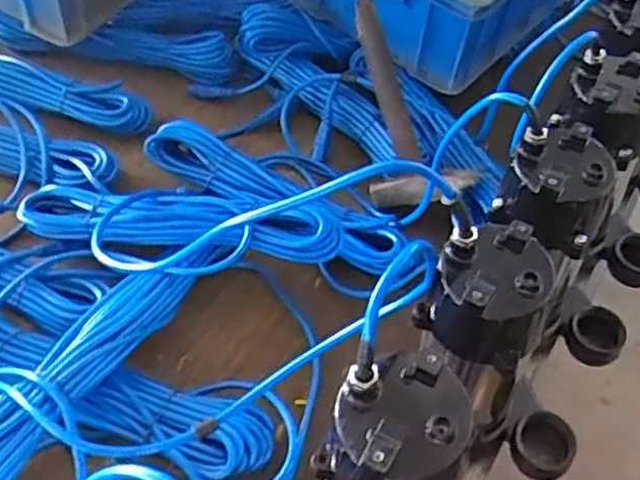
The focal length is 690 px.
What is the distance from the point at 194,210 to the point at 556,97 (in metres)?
0.381

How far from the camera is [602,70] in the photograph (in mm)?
631

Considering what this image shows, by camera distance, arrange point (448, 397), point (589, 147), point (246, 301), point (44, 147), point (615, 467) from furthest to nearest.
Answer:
1. point (615, 467)
2. point (44, 147)
3. point (246, 301)
4. point (589, 147)
5. point (448, 397)

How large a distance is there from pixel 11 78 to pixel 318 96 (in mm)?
395

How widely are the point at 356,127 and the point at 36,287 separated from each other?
16.39 inches

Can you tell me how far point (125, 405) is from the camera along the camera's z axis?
0.651 meters

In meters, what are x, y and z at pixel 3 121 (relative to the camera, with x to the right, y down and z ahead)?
(-0.386, -0.147, 0.872)

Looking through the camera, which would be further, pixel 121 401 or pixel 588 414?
pixel 588 414

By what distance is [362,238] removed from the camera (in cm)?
76.0

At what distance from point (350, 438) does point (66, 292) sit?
420 millimetres

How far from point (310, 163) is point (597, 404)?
41.47 inches

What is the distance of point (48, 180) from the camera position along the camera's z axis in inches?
32.46

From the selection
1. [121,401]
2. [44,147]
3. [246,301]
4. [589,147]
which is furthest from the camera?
[44,147]

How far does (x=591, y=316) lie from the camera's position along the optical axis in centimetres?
71.0

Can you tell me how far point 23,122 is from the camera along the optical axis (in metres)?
0.855

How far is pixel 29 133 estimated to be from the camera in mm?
851

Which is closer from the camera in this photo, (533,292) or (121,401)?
(533,292)

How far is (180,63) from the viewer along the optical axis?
3.158 feet

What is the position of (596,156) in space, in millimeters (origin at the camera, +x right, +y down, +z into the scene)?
(242, -73, 581)

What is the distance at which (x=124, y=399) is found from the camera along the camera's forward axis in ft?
2.143

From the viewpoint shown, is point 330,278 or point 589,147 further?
point 330,278

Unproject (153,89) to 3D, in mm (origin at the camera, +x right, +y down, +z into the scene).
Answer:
(-238, -218, 1003)

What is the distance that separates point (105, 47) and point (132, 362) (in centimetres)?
49.0
